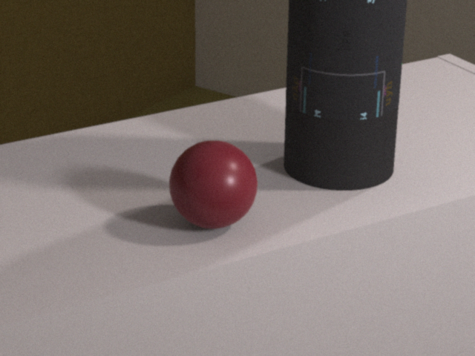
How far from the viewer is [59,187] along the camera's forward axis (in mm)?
599

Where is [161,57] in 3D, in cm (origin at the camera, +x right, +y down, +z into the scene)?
(-28.1, -44.5, 422.3)

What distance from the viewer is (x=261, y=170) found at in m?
0.621

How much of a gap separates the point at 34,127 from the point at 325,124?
10.678 feet

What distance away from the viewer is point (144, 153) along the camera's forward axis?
0.639 metres

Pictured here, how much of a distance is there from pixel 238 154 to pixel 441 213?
0.385 feet

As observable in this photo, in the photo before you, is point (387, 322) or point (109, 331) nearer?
point (109, 331)

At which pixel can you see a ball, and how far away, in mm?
(213,184), 533 mm

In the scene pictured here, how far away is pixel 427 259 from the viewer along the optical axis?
597mm

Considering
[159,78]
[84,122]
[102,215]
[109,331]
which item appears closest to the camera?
[109,331]

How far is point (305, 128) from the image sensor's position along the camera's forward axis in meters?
0.593

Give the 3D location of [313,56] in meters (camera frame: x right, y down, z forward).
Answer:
(0.038, -0.061, 0.574)

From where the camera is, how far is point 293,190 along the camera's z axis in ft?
1.966

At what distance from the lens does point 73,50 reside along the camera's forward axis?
381.8cm

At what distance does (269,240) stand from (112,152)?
0.133 metres

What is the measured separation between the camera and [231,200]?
0.537m

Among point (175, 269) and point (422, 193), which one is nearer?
point (175, 269)

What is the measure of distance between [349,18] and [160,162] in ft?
0.452
